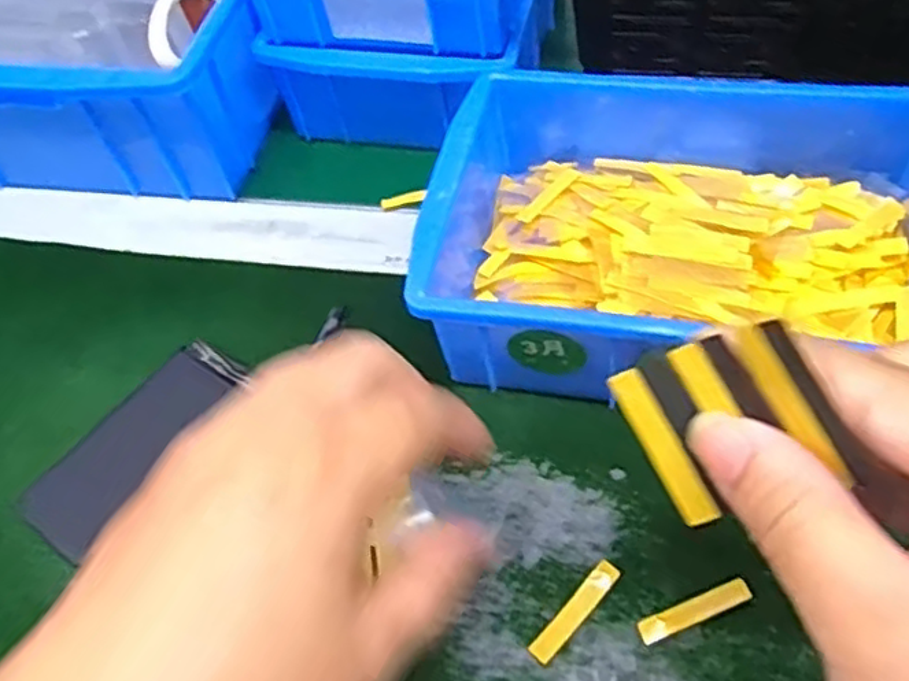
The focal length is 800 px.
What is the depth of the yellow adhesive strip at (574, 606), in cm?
26.6
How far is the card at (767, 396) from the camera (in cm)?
17.5
